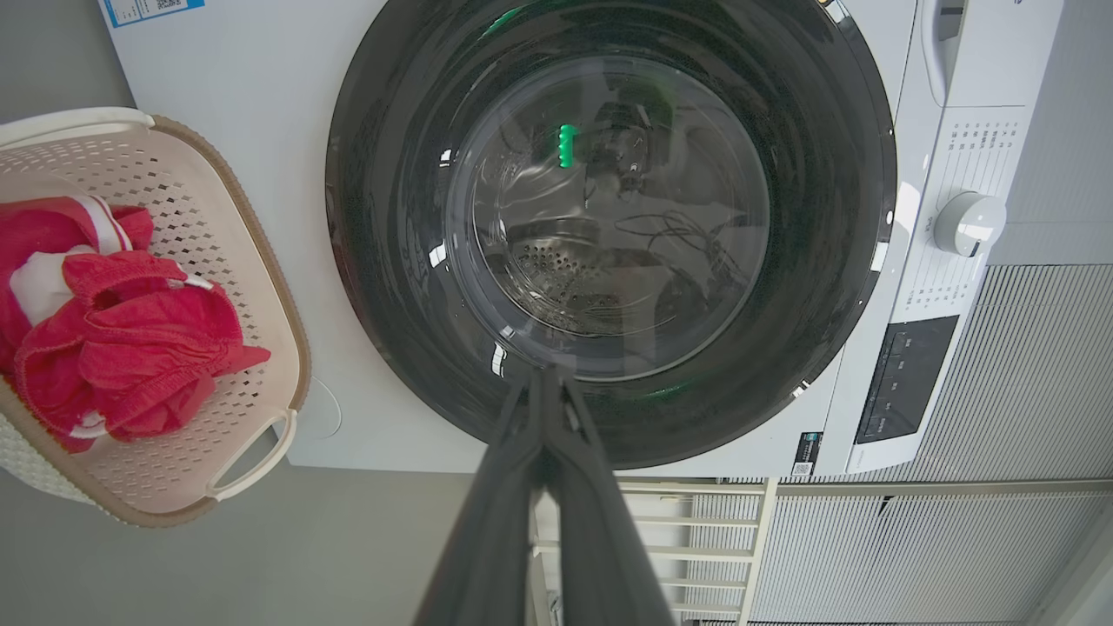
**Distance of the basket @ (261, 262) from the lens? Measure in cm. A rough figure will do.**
41 cm.

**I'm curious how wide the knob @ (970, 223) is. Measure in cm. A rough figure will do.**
4 cm.

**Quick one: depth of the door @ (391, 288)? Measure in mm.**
389 mm.

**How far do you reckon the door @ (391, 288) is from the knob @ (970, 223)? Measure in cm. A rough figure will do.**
49 cm.

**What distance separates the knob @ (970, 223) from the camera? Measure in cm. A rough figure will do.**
33 cm.

